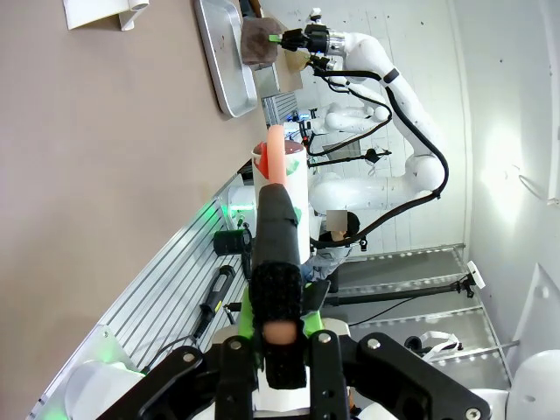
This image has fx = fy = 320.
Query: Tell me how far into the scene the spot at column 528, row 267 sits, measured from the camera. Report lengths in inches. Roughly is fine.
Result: I'd estimate 98 in.
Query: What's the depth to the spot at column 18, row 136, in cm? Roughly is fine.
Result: About 23 cm from the camera.
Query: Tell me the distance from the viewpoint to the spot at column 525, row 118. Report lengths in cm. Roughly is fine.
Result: I'd estimate 227 cm.
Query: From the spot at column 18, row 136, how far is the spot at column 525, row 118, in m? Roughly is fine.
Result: That's roughly 3.39 m.
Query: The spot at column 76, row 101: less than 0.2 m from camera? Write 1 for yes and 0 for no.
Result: 0
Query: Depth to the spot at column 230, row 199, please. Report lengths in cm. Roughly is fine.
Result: About 108 cm from the camera.
